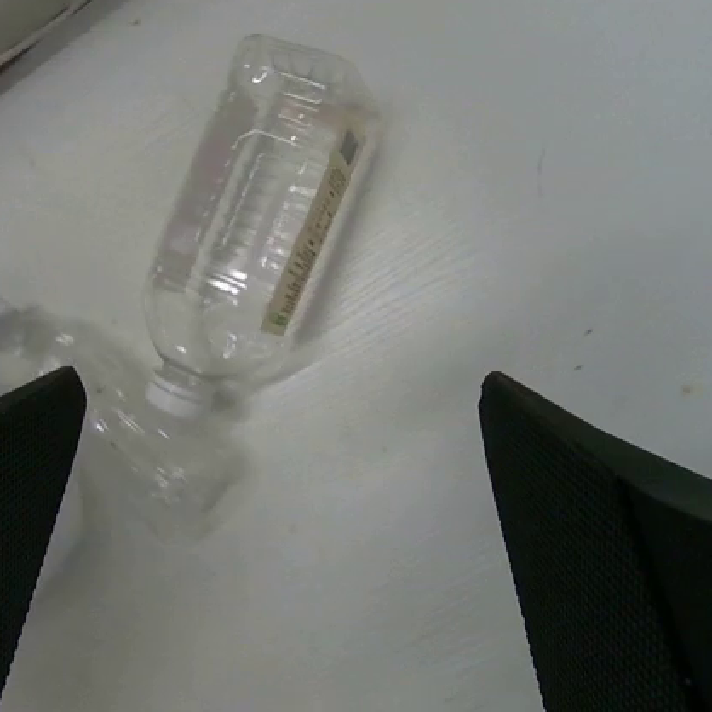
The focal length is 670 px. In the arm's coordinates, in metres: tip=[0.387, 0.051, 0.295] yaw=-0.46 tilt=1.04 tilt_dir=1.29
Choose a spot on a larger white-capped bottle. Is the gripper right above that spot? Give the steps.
Larger white-capped bottle: at (259, 220)
Going straight down, the gripper lands at: (424, 397)
Gap right in the image ≈ -0.088 m
Gap up in the image ≈ 0.101 m
Image right, in the arm's axes = (cos(yaw), sin(yaw)) = (cos(-0.46), sin(-0.46)) = (0.896, -0.444)
Image up, in the arm's axes = (-sin(yaw), cos(yaw)) = (0.444, 0.896)
Move = gap right · image right + gap up · image up = -0.088 · (0.896, -0.444) + 0.101 · (0.444, 0.896) = (-0.034, 0.130) m
New position = tip + move = (0.387, 0.051) + (-0.034, 0.130) = (0.353, 0.181) m
Length of the move = √((-0.034)² + 0.130²) = 0.134 m
Lined up (within 0.02 m)? 0.134 ≥ 0.02, so no
